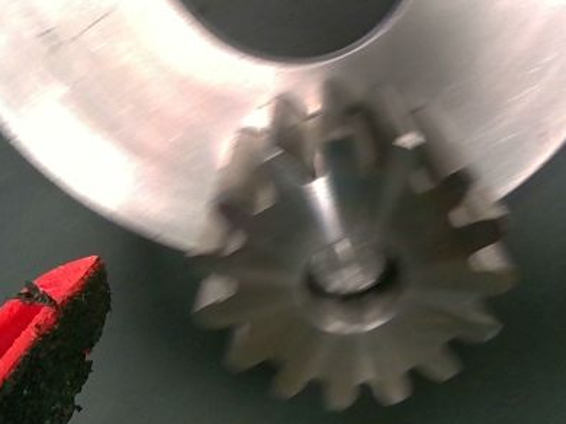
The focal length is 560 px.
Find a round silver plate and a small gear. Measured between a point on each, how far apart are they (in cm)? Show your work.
Round silver plate: at (68, 34), depth ≈ 9.9 cm
Small gear: at (349, 256), depth ≈ 8.9 cm
Offset in the image plane ≈ 6.2 cm
Depth offset = 9.9 - 8.9 = 1.0 cm
Straight-line distance = √(offset in the image plane² + depth offset²) = √(6.2² + 1.0²) = 6.3 cm
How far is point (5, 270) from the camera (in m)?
0.123
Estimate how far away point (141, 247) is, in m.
0.120
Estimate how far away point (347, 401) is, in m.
0.095
